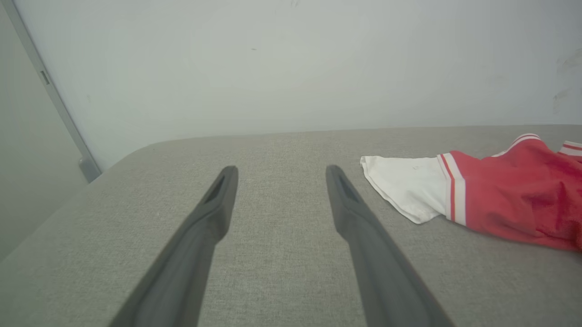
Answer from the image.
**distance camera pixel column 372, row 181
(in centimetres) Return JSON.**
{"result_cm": 30.6}

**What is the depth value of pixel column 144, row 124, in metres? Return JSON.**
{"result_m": 0.687}

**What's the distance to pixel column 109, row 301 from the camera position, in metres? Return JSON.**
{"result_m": 0.194}

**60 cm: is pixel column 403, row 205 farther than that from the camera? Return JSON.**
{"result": false}

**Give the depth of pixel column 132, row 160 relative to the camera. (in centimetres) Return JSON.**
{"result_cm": 43.9}

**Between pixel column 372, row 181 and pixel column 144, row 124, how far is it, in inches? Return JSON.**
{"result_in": 27.4}

